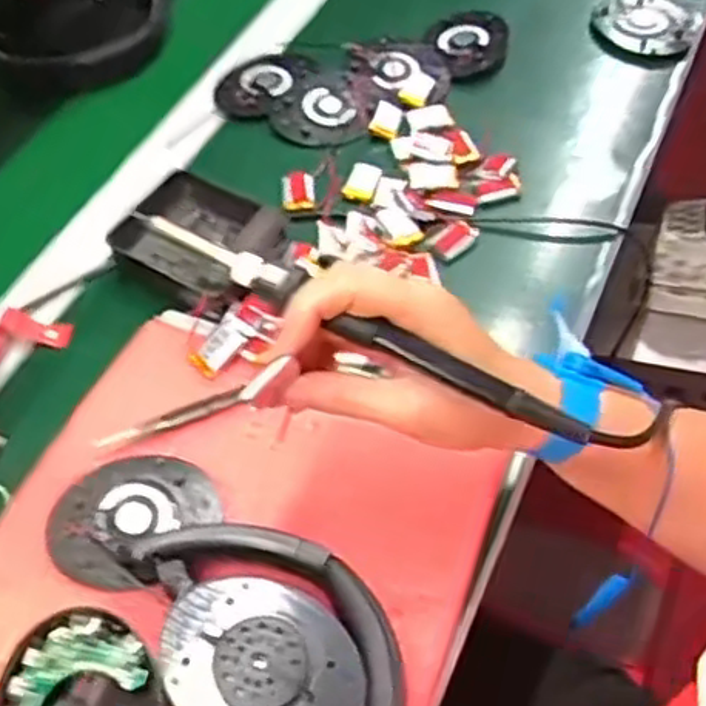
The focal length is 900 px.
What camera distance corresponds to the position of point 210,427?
0.48m

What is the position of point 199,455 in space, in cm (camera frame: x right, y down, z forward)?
(-8.2, 5.5, 47.6)

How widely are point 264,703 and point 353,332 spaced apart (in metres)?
0.16

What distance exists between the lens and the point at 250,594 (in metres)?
0.40

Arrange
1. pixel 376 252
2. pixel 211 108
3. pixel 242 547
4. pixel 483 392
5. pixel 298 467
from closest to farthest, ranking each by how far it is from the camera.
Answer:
pixel 483 392 < pixel 242 547 < pixel 298 467 < pixel 376 252 < pixel 211 108

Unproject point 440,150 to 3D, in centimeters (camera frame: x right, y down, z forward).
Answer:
(6.0, -14.1, 63.5)

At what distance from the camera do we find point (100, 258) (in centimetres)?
56.9

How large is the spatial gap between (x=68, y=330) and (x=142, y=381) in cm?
7.2

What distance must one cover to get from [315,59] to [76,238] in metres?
0.25

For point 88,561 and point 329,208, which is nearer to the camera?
point 88,561

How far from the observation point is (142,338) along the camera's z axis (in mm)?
538

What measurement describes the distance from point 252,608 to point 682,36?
57.4cm

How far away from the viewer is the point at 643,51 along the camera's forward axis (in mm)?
731

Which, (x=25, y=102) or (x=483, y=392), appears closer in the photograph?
(x=483, y=392)

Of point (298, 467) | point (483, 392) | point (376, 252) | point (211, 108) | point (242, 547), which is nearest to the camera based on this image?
point (483, 392)

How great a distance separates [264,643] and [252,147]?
15.47 inches

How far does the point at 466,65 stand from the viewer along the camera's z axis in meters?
0.70

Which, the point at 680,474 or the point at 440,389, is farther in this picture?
the point at 680,474

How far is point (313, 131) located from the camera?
66.1 centimetres

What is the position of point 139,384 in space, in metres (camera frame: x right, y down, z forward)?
(-0.122, 0.018, 0.508)

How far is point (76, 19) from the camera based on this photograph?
2.472 ft

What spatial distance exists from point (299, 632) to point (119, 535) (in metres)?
0.11

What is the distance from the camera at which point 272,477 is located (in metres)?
0.48
